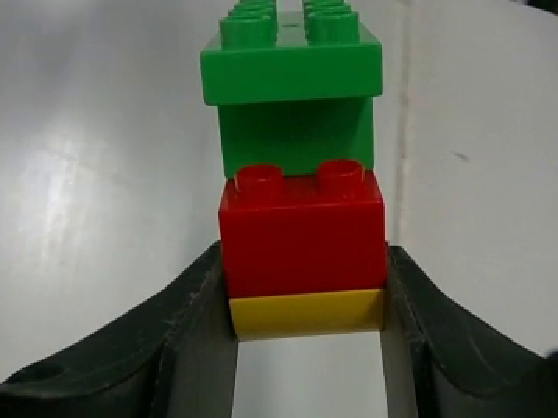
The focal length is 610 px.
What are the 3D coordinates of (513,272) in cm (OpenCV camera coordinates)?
(15.1, 4.1, 38.2)

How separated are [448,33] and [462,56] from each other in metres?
0.018

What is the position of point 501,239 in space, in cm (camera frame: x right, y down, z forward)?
(14.3, 2.0, 38.3)

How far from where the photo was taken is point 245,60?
0.366 feet

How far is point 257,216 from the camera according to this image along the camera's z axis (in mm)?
119

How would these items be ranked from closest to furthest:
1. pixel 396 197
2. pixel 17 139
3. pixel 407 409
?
pixel 407 409 < pixel 17 139 < pixel 396 197

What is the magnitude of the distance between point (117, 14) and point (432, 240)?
0.225 meters

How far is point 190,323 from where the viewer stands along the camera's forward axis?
3.86 inches

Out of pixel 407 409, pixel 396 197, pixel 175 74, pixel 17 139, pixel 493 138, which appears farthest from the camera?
pixel 493 138

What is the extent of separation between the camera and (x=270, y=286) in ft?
0.409

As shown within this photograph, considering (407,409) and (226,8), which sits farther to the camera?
(226,8)

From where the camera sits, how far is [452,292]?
14.52 inches

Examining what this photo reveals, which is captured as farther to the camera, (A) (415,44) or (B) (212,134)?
(A) (415,44)

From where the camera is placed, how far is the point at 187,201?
337mm

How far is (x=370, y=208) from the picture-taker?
0.386ft

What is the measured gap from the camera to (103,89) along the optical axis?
1.095ft

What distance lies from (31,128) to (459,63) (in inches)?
10.32

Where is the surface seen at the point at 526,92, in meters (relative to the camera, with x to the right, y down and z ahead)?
(0.171, -0.081, 0.406)

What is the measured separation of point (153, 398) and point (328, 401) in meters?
0.280

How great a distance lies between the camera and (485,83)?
1.308ft

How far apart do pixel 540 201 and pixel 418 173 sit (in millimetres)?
92

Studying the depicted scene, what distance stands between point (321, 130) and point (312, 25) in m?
0.023

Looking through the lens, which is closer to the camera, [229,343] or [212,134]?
[229,343]
